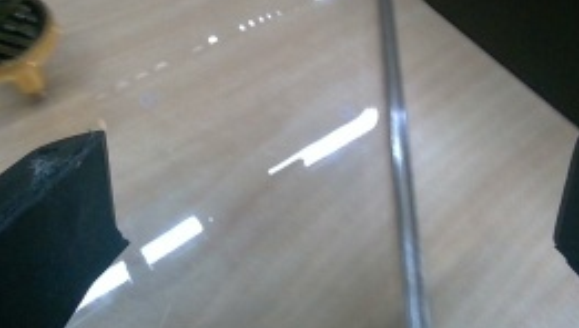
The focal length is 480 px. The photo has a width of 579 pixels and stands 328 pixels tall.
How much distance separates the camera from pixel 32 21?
0.14 meters

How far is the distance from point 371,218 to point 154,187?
0.222ft

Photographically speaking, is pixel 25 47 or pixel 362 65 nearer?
pixel 25 47

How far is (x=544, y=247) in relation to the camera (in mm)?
142

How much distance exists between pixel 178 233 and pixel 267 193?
29mm

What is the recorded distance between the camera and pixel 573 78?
15.3 centimetres

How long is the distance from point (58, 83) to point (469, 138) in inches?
5.69

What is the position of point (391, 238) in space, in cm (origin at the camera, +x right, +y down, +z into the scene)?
(3.0, 2.2, 14.3)

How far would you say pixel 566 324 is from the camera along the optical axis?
131 mm

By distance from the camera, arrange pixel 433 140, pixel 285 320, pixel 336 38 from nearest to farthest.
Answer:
pixel 285 320 → pixel 433 140 → pixel 336 38

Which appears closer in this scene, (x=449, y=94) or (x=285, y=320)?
(x=285, y=320)

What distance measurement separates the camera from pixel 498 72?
0.572 feet

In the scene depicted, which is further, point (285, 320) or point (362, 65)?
point (362, 65)

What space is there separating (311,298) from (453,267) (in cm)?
4.2

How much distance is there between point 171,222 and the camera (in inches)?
5.71

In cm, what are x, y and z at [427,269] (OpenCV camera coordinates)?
(3.9, 3.0, 13.9)

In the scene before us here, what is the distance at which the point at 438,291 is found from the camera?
13.6 centimetres

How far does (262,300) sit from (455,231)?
0.06 metres

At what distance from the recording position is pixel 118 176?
15.3 centimetres

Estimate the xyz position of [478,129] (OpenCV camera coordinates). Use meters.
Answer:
(0.064, -0.012, 0.162)

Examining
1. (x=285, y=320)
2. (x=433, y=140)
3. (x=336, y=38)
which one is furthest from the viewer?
(x=336, y=38)

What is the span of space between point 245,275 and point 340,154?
0.05 meters

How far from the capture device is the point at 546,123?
163 millimetres
